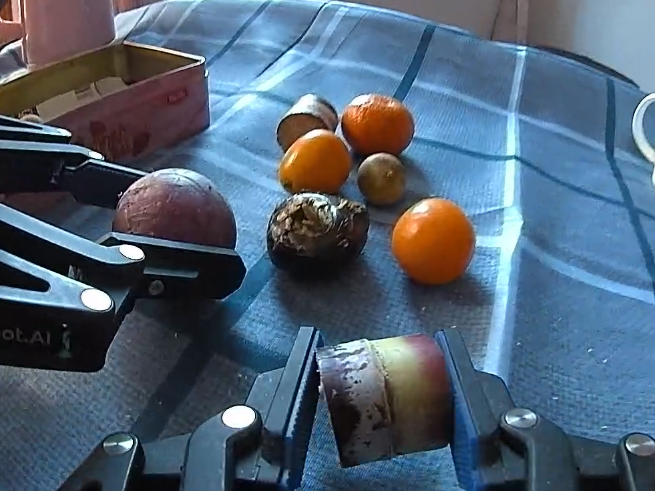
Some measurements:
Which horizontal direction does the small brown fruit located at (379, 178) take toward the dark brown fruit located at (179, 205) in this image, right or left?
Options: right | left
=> left
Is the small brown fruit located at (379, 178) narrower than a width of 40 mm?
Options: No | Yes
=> Yes
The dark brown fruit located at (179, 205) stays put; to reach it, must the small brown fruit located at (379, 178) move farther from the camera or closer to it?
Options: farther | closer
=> closer
